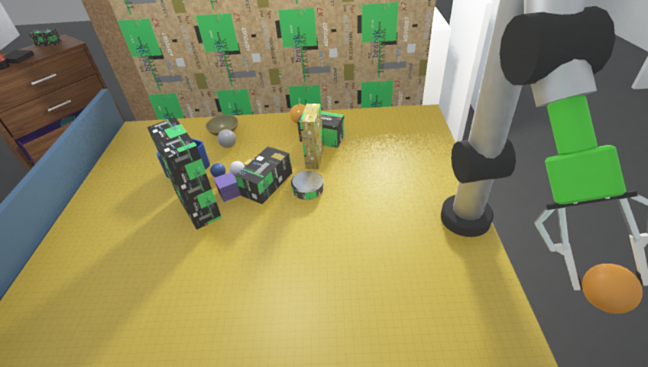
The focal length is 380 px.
**Could you check which is nearer to the camera, the box at x=312, y=136 or the surface at x=277, y=118?**
The box at x=312, y=136.

**What's the straight distance from the surface at x=277, y=118 over to the surface at x=212, y=154?**
Approx. 10.3 inches.

**Calculate the distance from the ball at x=217, y=170 to the bowl at x=221, y=124.**
Approx. 10.9 inches.

**From where the camera stands, is the bowl at x=221, y=124 or the ball at x=217, y=170 closer?**
The ball.

**I'd like the distance from the camera to the surface at x=97, y=365.**
Approx. 27.4 inches.

**whether the surface at x=212, y=154 is farther from the viewer than the surface at x=507, y=86
Return a boolean.**
True

